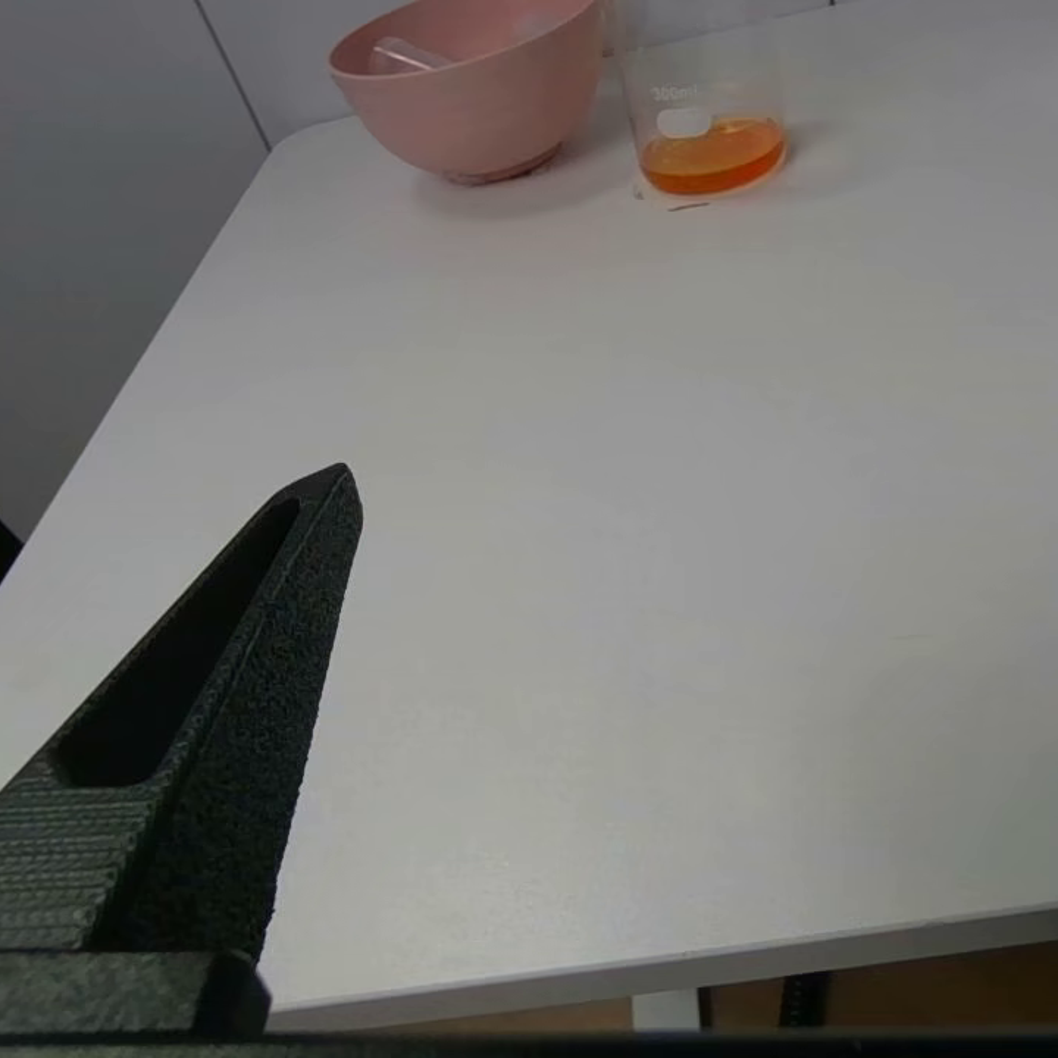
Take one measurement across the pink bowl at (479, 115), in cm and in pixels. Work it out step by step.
Real span ≈ 12.8 cm
Edges: (343, 91), (594, 91)
Span in the image = 594 − 343 = 251 px
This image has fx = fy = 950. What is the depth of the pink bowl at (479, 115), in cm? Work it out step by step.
Depth = focal length × real span / span in the image = 950 × 12.8 / 251 = 48.4 cm
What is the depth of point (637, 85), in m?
0.460
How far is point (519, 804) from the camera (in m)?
0.249
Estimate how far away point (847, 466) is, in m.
0.310
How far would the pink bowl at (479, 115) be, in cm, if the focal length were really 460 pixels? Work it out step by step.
Depth = focal length × real span / span in the image = 460 × 12.8 / 251 = 23.5 cm
